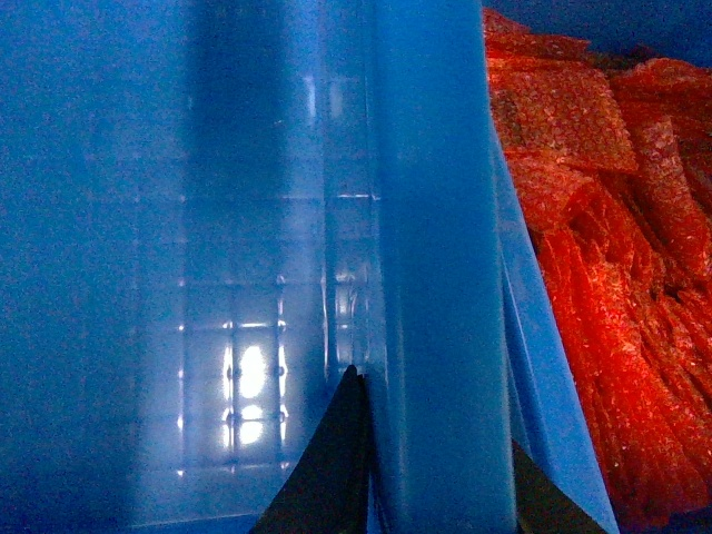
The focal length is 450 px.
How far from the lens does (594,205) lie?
36.1 centimetres

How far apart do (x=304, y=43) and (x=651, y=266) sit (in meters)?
0.299

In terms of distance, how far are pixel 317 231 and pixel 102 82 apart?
0.440ft

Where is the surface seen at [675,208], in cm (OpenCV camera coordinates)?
(26.4, -5.9, 37.9)

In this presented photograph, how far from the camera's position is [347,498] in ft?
0.209

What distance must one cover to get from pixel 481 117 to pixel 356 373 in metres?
0.057

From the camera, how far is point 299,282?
21.7 centimetres

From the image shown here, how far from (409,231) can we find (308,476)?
0.130 ft

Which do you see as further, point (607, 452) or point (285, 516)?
point (607, 452)

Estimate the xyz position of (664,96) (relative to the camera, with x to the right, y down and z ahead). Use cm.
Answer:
(30.3, -18.4, 45.1)

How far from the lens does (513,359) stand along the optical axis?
17.4 centimetres

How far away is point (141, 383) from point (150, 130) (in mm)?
124

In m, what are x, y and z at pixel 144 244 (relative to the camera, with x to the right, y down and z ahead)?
(-0.107, -0.016, 0.216)

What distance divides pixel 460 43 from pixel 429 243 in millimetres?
29

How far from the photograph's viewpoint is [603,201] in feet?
1.186

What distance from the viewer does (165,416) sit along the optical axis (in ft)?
0.664

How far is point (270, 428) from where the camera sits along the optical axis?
20.4cm

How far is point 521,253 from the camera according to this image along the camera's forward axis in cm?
22.2

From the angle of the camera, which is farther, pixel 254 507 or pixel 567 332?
pixel 567 332

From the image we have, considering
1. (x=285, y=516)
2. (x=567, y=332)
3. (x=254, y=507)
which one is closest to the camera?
(x=285, y=516)

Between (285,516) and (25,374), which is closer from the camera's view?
(285,516)

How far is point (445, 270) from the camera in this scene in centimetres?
6.1

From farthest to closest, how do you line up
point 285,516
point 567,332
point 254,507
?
point 567,332
point 254,507
point 285,516
